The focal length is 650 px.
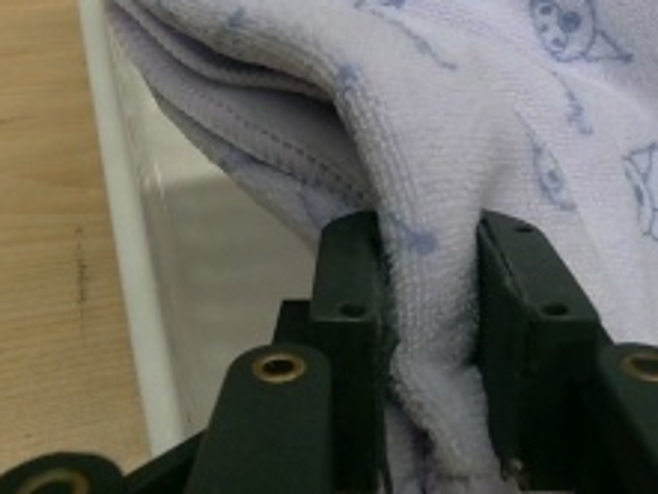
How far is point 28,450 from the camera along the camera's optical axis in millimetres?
182

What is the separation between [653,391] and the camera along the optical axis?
0.065 metres

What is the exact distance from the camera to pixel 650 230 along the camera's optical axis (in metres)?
0.160

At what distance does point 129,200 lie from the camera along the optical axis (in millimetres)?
131

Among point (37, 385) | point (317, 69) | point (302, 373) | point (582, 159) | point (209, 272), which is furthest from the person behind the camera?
point (209, 272)

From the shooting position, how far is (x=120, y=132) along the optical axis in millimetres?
129

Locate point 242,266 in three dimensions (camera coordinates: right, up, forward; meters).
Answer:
(-0.028, -0.006, 0.218)

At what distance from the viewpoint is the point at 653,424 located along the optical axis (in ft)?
0.198

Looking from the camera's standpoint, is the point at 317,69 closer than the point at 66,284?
Yes

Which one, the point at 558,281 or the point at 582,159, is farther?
the point at 582,159

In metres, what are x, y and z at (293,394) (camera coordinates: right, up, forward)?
(-0.004, -0.015, 0.068)

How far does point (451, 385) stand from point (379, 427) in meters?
0.014

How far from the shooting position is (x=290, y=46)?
95mm

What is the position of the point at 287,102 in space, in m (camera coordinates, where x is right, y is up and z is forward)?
(-0.007, 0.026, 0.114)

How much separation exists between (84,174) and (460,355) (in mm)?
180

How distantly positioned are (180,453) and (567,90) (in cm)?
12.9

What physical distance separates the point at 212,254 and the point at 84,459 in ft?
0.518

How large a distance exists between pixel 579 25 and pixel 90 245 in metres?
0.164

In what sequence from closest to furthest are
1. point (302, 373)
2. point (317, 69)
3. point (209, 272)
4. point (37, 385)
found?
point (302, 373), point (317, 69), point (37, 385), point (209, 272)

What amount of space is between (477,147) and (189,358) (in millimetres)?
131

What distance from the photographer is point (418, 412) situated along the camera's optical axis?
0.091m

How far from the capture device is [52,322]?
7.97 inches
